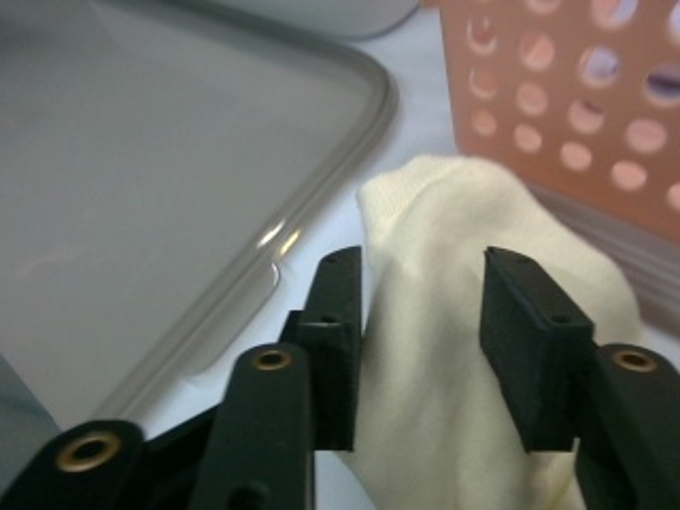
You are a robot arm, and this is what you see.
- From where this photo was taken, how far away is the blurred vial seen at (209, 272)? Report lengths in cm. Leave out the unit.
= can't see any blurred vial
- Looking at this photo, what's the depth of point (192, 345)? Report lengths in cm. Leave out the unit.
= 15.1
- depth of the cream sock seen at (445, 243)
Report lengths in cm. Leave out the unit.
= 11.0
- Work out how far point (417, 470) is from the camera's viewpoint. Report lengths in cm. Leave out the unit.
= 9.2
